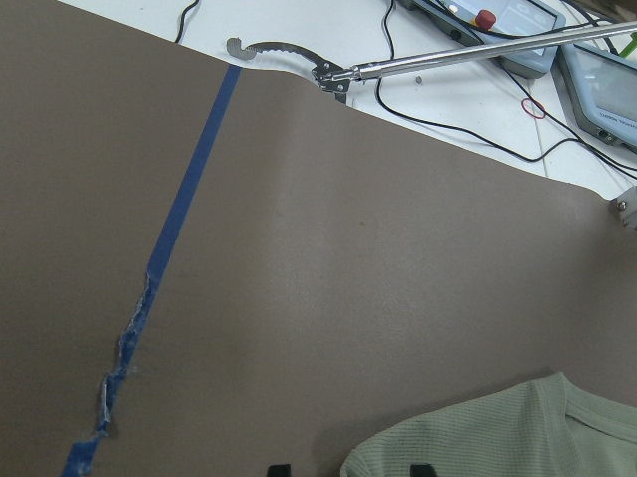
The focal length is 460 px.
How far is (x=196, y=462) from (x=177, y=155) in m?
0.188

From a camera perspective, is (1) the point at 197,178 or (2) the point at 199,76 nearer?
(1) the point at 197,178

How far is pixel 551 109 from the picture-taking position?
0.707 m

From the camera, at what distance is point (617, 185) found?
65.5 cm

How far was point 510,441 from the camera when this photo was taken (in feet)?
0.905

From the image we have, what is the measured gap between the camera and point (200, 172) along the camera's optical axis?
307mm

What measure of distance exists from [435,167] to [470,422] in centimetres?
20.2

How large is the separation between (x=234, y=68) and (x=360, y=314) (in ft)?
0.726

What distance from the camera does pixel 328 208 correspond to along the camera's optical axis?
32.6 cm

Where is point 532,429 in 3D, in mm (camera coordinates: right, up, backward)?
(131, -117, -283)

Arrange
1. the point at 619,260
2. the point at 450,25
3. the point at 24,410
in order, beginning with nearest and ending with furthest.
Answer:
the point at 24,410 < the point at 619,260 < the point at 450,25

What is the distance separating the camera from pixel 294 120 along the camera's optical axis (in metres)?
0.361

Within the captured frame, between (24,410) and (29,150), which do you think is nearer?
(24,410)

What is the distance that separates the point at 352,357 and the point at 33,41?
30.4 cm

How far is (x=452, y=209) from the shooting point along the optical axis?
36.5 cm

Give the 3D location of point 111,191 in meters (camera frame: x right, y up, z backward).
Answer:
(-0.124, 0.028, -0.279)

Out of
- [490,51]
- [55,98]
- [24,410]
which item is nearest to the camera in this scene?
[24,410]

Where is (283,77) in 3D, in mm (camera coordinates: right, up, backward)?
(-29, 132, -382)

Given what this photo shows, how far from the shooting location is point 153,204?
28.3 centimetres

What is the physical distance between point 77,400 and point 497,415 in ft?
0.765

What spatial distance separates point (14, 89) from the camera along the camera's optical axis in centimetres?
29.5

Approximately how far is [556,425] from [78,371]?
27.9 cm

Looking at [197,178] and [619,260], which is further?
[619,260]
